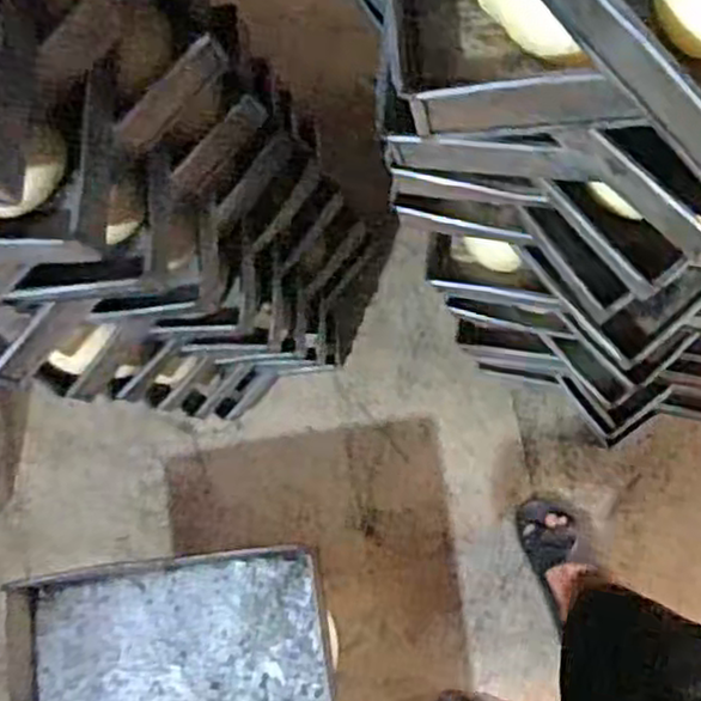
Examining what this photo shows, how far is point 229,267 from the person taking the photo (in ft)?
3.698

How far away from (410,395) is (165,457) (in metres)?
0.495

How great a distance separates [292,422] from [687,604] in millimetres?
787

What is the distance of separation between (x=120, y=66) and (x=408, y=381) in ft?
3.095

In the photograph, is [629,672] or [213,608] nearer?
[629,672]

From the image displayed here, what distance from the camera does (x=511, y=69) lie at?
0.535 meters

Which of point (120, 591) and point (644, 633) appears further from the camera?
point (120, 591)

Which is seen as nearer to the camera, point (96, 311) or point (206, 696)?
point (96, 311)

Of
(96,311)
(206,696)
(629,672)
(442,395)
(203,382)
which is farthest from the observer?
(442,395)

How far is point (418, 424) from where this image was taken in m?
1.607

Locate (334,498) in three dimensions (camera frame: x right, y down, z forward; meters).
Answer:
(-0.027, 0.275, 1.625)

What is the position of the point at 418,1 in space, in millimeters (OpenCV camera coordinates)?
(44, -222, 567)

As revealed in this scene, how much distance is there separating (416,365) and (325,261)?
12.04 inches

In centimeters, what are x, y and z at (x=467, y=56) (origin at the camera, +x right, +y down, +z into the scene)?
(7.3, -18.1, 54.4)

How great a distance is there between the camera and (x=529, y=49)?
0.522 m

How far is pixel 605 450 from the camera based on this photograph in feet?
4.996

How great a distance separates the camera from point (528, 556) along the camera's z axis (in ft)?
4.882

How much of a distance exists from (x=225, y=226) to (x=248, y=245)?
7.1 cm

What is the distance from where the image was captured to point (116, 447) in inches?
69.14

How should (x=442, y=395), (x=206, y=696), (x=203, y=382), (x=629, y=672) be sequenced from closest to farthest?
1. (x=629, y=672)
2. (x=206, y=696)
3. (x=203, y=382)
4. (x=442, y=395)

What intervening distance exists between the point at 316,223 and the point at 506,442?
538 mm

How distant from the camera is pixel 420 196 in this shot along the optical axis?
2.858 ft

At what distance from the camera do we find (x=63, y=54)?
0.711 metres
